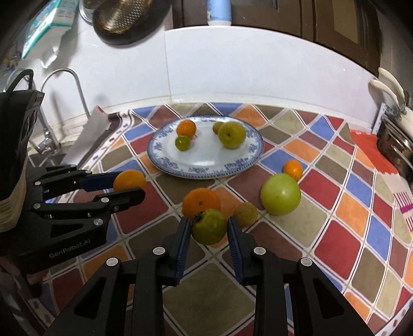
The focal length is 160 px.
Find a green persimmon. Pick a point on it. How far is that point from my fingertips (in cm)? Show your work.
Where the fingertips would meet: at (210, 221), depth ≈ 12.9 cm
Green persimmon: at (209, 226), depth ≈ 11.0 cm
Ahead = object depth − fingertip depth = 11.0 − 12.9 = -1.9 cm
Right of the fingertips ≈ -0.1 cm
Down from the fingertips ≈ -0.1 cm
Distance = √(ahead² + right² + down²) = √((-1.9)² + (-0.1)² + (-0.1)²) = 1.9 cm
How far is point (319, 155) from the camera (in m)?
0.273
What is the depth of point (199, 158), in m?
0.265
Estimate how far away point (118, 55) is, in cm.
28.2
